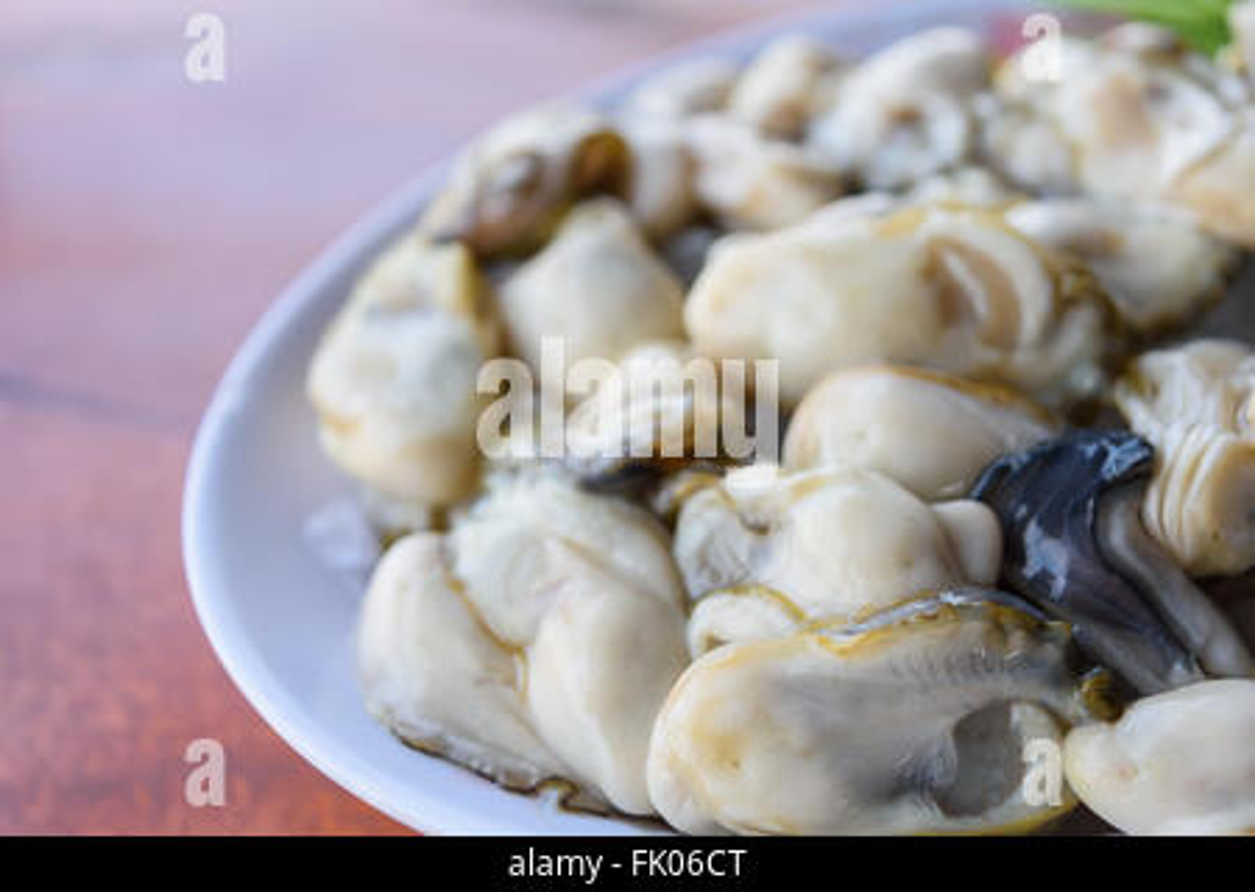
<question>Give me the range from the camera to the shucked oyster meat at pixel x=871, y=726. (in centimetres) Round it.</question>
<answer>Approximately 29 centimetres.</answer>
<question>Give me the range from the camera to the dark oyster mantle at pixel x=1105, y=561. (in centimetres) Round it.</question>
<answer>Approximately 31 centimetres.</answer>
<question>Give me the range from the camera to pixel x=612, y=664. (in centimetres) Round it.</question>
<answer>Approximately 31 centimetres.</answer>
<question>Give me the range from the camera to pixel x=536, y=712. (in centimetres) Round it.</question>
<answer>Approximately 32 centimetres.</answer>
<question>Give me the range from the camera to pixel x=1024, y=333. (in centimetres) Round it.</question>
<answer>Approximately 34 centimetres.</answer>
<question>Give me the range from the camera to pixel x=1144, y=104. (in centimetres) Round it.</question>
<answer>Approximately 37 centimetres.</answer>
